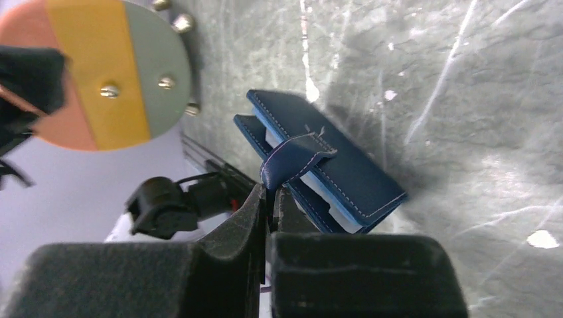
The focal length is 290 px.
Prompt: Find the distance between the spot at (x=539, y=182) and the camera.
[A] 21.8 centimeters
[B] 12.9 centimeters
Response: B

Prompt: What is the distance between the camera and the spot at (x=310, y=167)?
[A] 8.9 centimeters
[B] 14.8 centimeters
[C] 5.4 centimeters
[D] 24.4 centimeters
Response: B

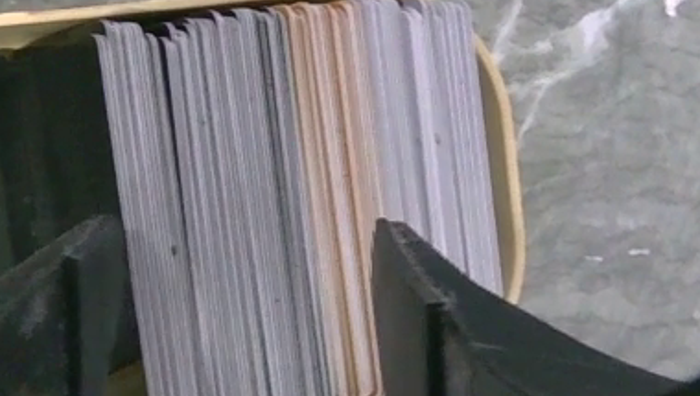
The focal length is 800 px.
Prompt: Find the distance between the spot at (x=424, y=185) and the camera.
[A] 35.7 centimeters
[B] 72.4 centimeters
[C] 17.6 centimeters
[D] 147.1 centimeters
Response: C

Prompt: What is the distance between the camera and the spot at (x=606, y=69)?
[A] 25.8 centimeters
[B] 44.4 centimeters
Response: A

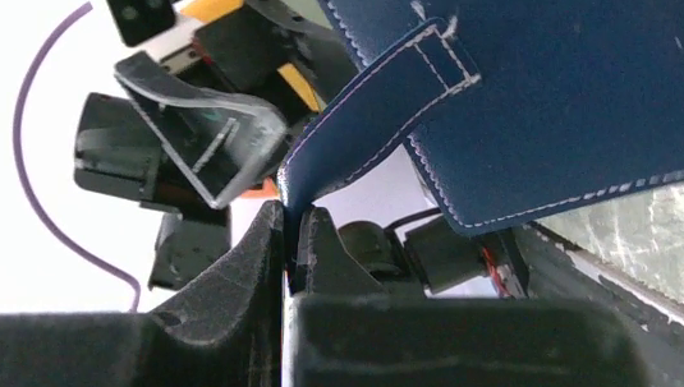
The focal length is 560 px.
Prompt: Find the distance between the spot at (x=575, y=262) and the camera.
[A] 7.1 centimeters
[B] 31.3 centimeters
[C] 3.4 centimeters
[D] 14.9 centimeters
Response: B

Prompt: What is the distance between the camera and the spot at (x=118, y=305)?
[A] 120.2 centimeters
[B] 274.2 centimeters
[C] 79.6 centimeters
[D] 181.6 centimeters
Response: C

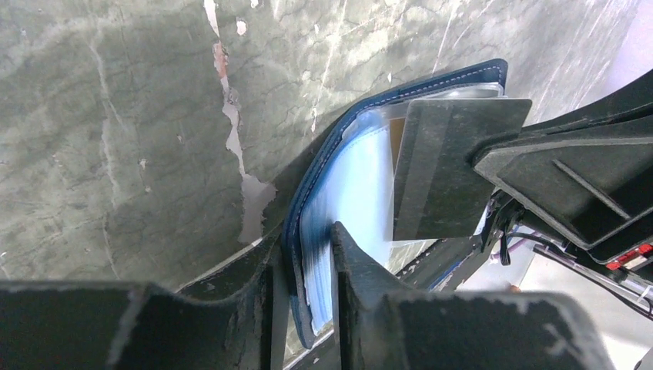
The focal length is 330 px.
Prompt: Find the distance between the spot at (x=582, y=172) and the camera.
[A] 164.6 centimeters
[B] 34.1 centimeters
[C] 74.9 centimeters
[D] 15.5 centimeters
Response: D

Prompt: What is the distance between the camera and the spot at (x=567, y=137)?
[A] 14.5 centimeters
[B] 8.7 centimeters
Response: A

